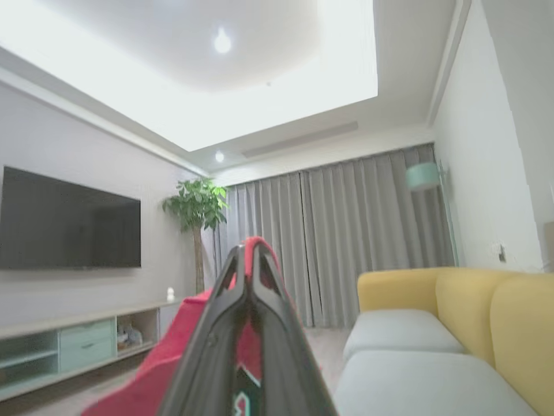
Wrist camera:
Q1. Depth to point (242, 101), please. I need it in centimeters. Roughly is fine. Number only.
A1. 292

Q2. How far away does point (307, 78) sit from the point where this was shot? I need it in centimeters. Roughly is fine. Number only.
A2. 269

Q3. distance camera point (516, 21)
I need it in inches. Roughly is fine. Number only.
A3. 64

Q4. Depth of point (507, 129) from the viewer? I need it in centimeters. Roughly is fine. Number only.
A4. 161

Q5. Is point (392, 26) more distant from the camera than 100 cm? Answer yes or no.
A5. yes

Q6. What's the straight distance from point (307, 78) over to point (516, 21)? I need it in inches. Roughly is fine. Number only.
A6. 58

